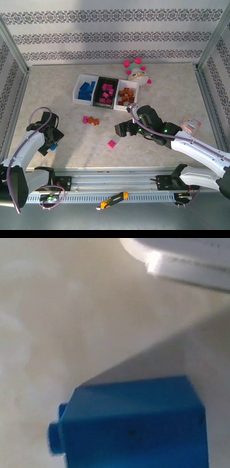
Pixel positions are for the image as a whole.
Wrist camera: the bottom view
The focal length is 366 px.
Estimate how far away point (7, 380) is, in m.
0.124
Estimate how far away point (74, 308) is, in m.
0.120
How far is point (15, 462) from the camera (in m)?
0.131
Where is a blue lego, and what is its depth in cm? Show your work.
Location: (137, 450)
Edges: (65, 457), (207, 442)
Size in the image = sqrt((207 - 65)^2 + (457 - 442)^2) = 143 px
Actual size: about 3.8 cm
Distance from the camera = focal length * actual size / size in the image = 366 * 3.8 / 143 = 9.7 cm
